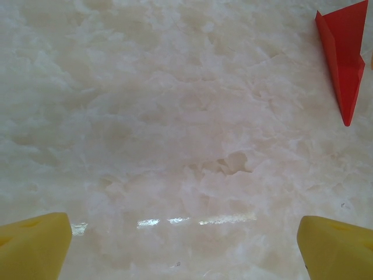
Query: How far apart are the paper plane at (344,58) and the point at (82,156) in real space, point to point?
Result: My estimate is 15.9 inches.
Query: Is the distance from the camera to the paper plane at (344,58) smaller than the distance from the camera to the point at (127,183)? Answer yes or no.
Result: No
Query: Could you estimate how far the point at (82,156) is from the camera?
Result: Looks like 9.4 inches.
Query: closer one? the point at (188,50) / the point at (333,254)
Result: The point at (333,254) is nearer.
